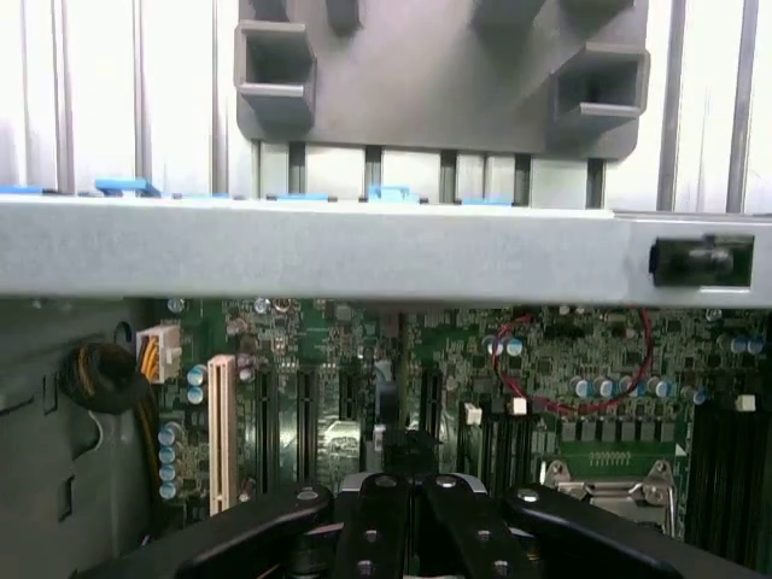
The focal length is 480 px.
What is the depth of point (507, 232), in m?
0.08
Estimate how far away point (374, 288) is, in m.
0.08
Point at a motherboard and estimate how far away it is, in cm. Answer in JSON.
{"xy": [317, 362], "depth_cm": 23.7}
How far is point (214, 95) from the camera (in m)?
0.24
